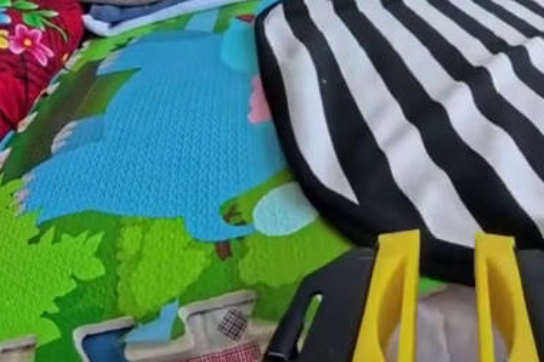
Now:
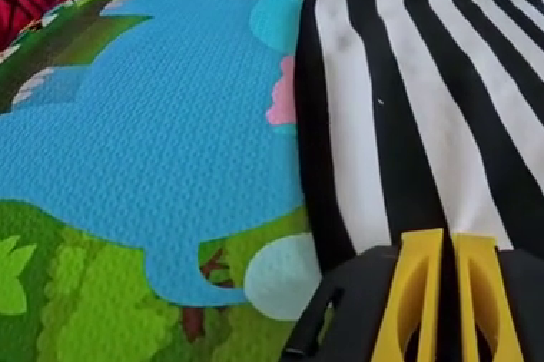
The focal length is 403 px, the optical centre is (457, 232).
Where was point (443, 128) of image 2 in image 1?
[373, 94]
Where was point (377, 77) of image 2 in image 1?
[320, 69]
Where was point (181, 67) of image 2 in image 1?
[177, 100]
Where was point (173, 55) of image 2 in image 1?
[168, 92]
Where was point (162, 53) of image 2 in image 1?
[159, 93]
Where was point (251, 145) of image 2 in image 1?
[242, 139]
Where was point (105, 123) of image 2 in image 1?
[132, 149]
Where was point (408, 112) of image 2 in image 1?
[346, 88]
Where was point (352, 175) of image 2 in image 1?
[314, 142]
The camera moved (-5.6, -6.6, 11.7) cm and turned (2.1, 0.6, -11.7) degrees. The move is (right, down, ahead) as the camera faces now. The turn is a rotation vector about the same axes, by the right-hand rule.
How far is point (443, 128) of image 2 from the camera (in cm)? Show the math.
In image 1: (373, 94)
Lens distortion: too large to triangulate
Depth ≈ 35.1 cm
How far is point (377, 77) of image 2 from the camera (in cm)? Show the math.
In image 1: (320, 69)
Lens distortion: too large to triangulate
Depth ≈ 37.1 cm
